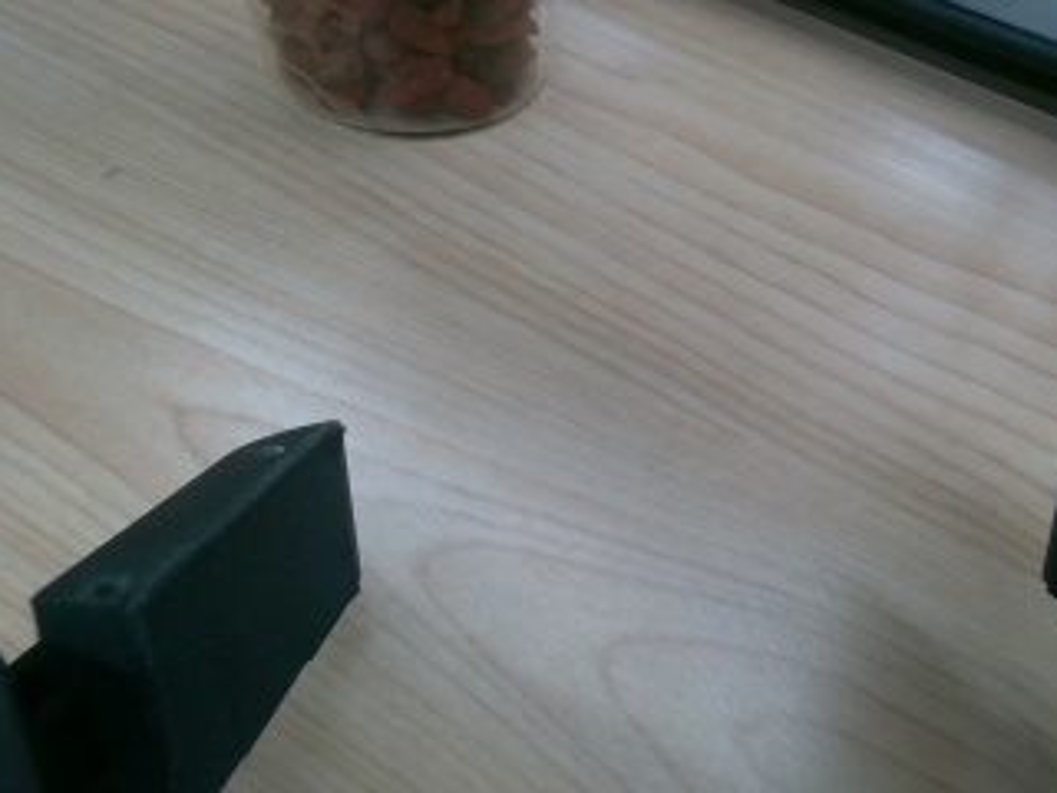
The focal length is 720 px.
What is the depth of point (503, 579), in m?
0.105
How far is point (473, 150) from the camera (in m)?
0.156
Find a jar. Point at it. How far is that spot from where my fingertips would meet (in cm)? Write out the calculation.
Where the fingertips would meet: pixel (695, 451), depth: about 11.2 cm
Jar: pixel (414, 67), depth: about 14.3 cm
Forward = object depth - fingertip depth = 14.3 - 11.2 = 3.1 cm
Right of the fingertips: about -5.4 cm
Down from the fingertips: about -7.5 cm
Straight-line distance = sqrt(forward^2 + right^2 + down^2) = sqrt(3.1^2 + (-5.4)^2 + (-7.5)^2) = 9.7 cm
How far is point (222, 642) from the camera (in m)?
0.062
